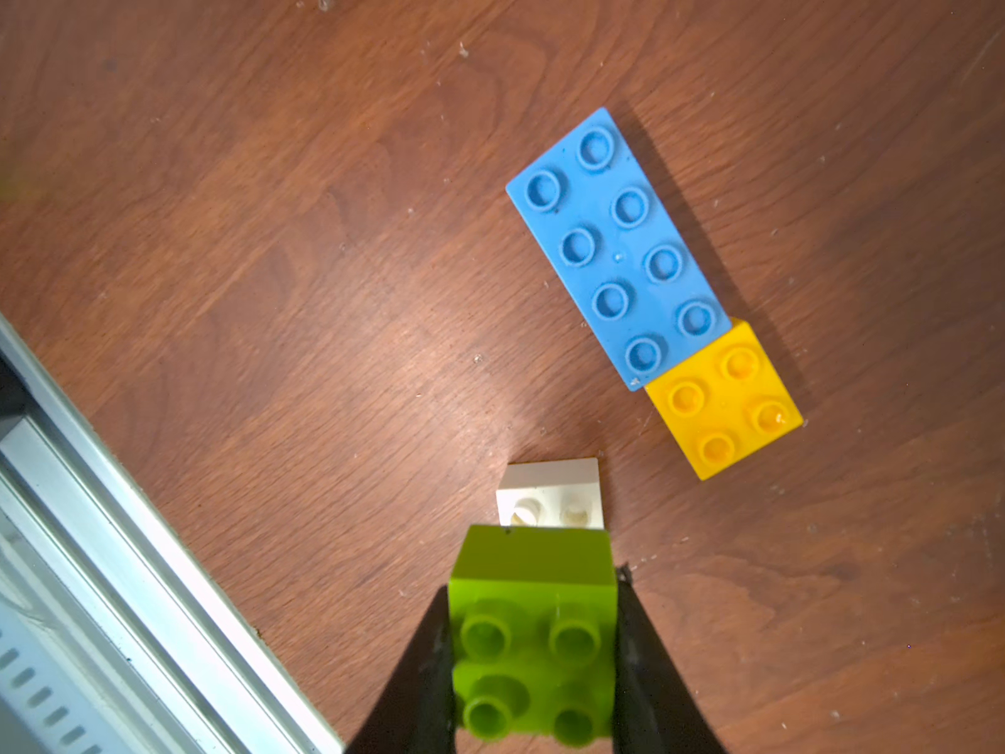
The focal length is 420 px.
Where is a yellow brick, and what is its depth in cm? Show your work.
Location: (723, 400)
Edge pixels: (669, 428), (774, 368)
Size in pixels = √((774 - 669)² + (428 - 368)²) = 121 px
Physical size ≈ 3.1 cm
Depth = focal length × physical size / size in pixels = 420 × 3.1 / 121 = 10.8 cm
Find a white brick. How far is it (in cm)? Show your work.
Location: (551, 497)
Edge pixels: (497, 501), (600, 493)
Size in pixels = √((600 - 497)² + (501 - 493)²) = 103 px
Physical size ≈ 3.1 cm
Depth = focal length × physical size / size in pixels = 420 × 3.1 / 103 = 12.6 cm
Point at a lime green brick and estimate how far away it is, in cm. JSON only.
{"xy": [535, 626], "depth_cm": 7.9}
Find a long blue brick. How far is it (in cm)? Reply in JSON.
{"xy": [613, 249], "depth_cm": 10.9}
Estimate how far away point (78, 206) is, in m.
0.142
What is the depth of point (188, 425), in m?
0.155
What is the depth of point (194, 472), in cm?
15.9
